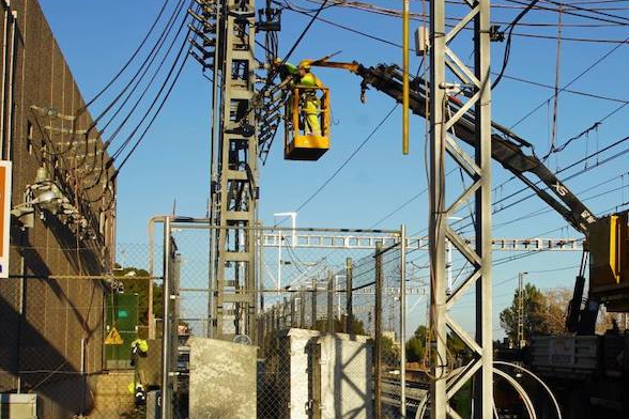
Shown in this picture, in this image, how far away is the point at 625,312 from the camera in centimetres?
1597

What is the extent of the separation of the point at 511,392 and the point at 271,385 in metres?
5.61

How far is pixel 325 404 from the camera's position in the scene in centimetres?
1345

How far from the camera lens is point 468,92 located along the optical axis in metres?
9.15

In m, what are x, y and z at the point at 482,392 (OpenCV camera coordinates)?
(1.39, 1.51, 8.56)

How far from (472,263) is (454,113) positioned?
1287 mm

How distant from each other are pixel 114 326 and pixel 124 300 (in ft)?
20.2

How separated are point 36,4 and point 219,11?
3943 mm

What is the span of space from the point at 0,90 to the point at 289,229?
5171mm

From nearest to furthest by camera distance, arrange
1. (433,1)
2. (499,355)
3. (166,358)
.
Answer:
1. (433,1)
2. (166,358)
3. (499,355)

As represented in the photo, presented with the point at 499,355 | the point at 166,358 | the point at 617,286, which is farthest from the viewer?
the point at 499,355

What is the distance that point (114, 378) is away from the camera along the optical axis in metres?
24.1

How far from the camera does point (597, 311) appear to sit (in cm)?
1711

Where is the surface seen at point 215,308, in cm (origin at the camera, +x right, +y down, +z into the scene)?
(-140, 142, 1513)

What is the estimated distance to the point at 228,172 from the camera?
21.1m

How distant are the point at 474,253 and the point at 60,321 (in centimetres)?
1452

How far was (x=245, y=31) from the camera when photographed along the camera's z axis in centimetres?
2139

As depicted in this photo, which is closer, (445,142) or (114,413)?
(445,142)

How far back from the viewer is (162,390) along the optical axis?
13.1 meters

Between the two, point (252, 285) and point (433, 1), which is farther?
point (252, 285)

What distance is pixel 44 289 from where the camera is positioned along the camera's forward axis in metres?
19.3

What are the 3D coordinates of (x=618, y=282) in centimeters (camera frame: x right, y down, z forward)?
(461, 111, 1560)
